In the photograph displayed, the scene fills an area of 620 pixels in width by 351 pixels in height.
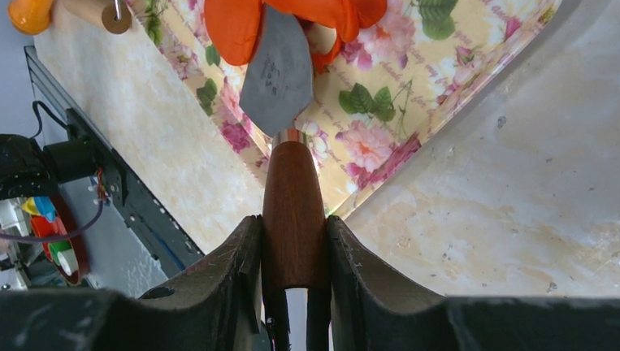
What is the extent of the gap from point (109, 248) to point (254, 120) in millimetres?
596

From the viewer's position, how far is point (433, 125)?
181 millimetres

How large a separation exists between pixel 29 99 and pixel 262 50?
2.468 ft

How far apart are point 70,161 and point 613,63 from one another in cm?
61.1

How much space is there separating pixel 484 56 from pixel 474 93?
0.02 m

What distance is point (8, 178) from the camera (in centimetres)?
44.9

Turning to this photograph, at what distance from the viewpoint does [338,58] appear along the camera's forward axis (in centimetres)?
20.5

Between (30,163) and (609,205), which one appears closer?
(609,205)

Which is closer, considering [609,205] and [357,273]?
[357,273]

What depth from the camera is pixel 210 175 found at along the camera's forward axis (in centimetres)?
35.4

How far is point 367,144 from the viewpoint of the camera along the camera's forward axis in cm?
21.0

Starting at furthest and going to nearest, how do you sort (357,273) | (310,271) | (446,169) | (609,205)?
(446,169)
(609,205)
(310,271)
(357,273)

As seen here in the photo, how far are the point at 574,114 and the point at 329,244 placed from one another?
0.378 ft

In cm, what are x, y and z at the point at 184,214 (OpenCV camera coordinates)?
(-15.1, 4.8, 42.1)

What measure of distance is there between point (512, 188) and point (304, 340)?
125 millimetres

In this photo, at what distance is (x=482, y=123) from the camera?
16.8 centimetres

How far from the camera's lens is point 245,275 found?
0.278ft

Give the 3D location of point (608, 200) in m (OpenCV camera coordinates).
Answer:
(0.123, 0.010, 0.145)

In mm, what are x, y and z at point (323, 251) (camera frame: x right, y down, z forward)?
(5, 27, 123)

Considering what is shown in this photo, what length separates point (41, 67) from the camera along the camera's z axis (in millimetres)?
642

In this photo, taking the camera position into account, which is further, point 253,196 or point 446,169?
point 253,196

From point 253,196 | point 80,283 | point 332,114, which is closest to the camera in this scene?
point 332,114

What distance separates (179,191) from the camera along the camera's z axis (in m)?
0.41
